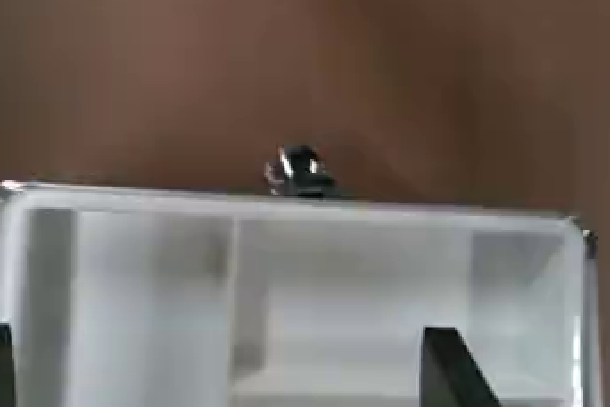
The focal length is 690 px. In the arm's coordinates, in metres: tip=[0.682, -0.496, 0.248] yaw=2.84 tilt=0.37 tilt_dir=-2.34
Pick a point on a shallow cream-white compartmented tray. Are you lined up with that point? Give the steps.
Shallow cream-white compartmented tray: at (216, 347)
Where the gripper would land: (183, 295)
Error right in the image ≈ 0.014 m
Error up in the image ≈ -0.023 m
Image right, in the arm's axes = (cos(yaw), sin(yaw)) = (cos(2.84), sin(2.84)) = (-0.955, 0.297)
Image up, in the arm's axes = (-sin(yaw), cos(yaw)) = (-0.297, -0.955)
Move = error right × image right + error up × image up = 0.014 × (-0.955, 0.297) + (-0.023) × (-0.297, -0.955) = (-0.007, 0.026) m
Target = tip + move = (0.682, -0.496) + (-0.007, 0.026) = (0.675, -0.470) m
Distance to move = √((-0.007)² + 0.026²) = 0.027 m
Lined up (within 0.02 m)? 0.027 ≥ 0.02, so no
